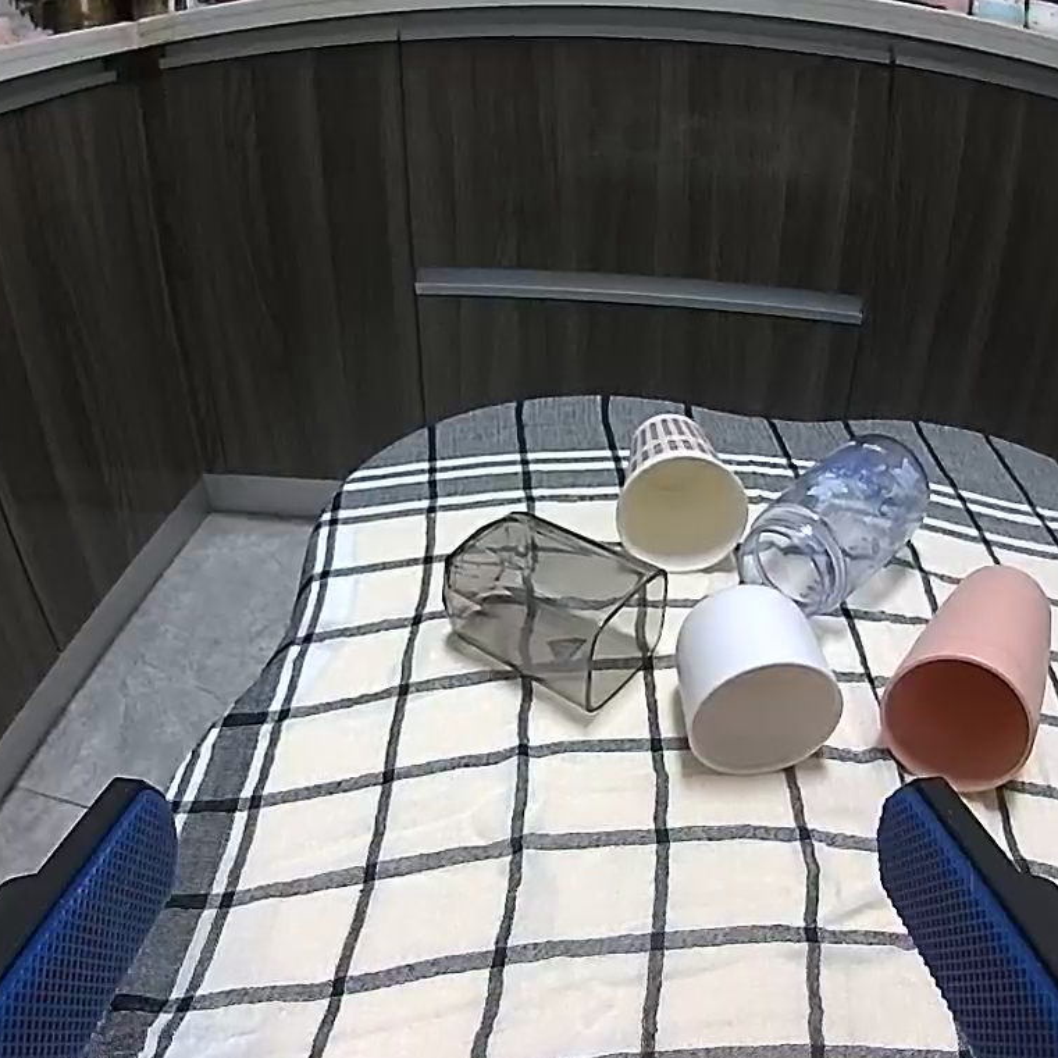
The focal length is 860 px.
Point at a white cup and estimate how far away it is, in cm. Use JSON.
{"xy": [757, 688], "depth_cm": 33.4}
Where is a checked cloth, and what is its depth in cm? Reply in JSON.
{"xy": [517, 1051], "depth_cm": 25.8}
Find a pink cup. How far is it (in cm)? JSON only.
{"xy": [965, 701], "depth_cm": 35.9}
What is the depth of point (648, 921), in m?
0.303
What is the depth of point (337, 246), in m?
1.076
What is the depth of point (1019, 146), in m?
0.836
